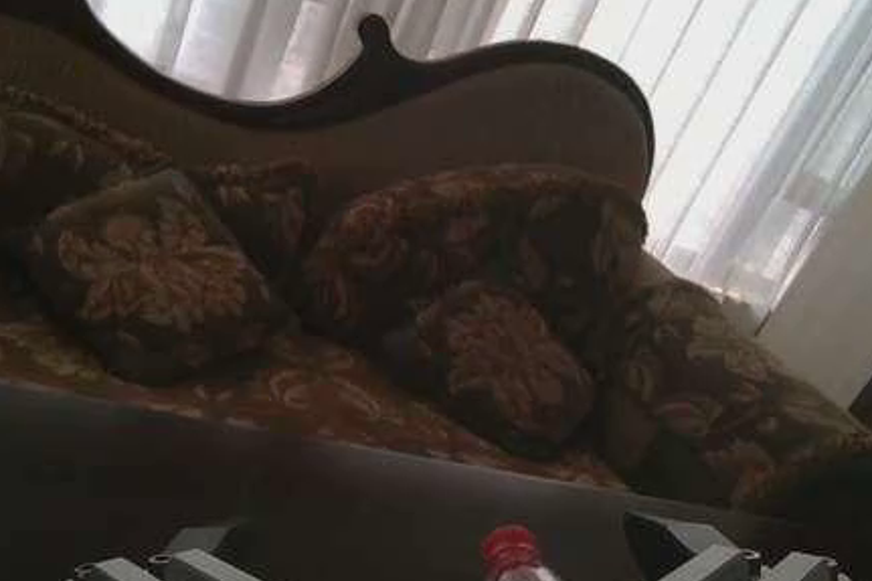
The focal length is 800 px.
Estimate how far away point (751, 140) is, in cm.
273.6
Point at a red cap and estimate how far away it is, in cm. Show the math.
Position in the image: (508, 543)
Opposite edges: (481, 547), (536, 542)
Size in pixels = √((536 - 481)² + (547 - 542)²) = 55 px
True size ≈ 3.1 cm
Distance from the camera = focal length × true size / size in pixels = 800 × 3.1 / 55 = 45.1 cm
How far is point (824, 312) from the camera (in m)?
2.353
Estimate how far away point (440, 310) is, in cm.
152.3
